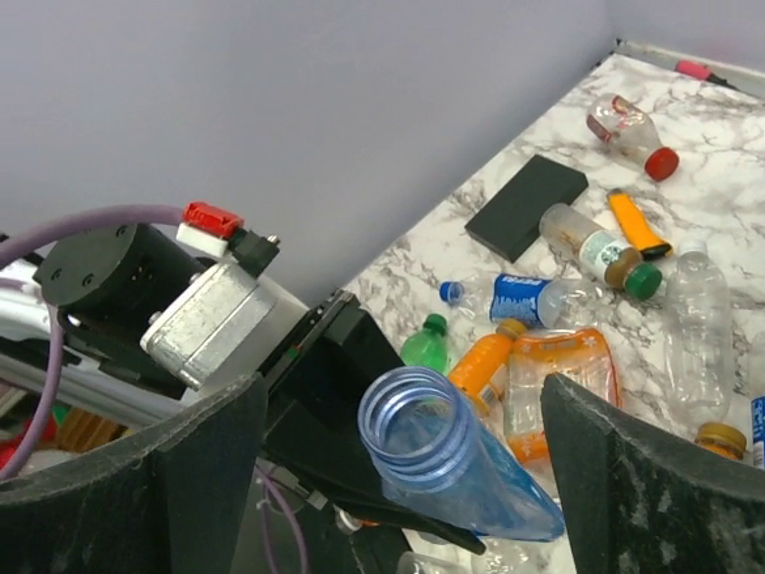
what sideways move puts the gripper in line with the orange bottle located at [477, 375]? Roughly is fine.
right: 0.07 m
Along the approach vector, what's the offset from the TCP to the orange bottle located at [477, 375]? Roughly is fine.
~0.25 m
